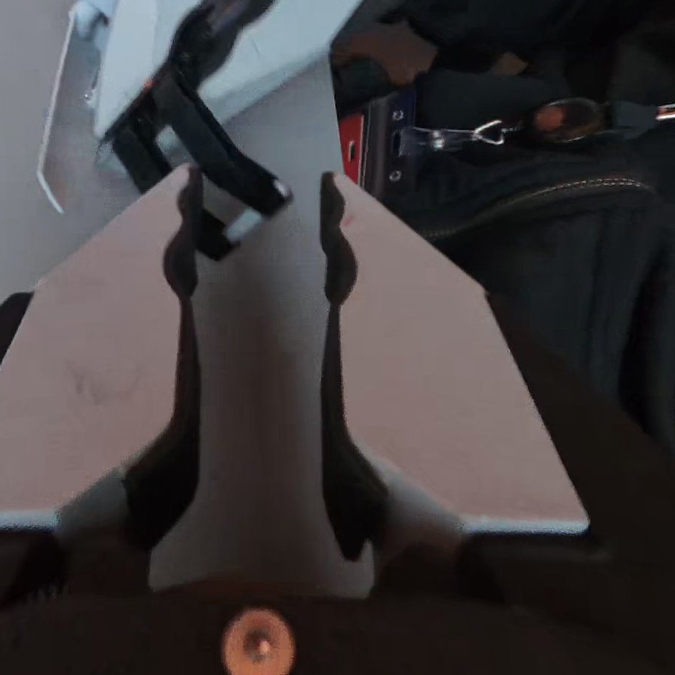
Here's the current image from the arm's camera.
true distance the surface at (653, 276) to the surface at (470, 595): 0.18 m
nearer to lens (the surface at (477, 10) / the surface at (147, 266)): the surface at (147, 266)
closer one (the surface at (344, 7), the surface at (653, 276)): the surface at (344, 7)
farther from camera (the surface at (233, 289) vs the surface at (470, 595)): the surface at (233, 289)
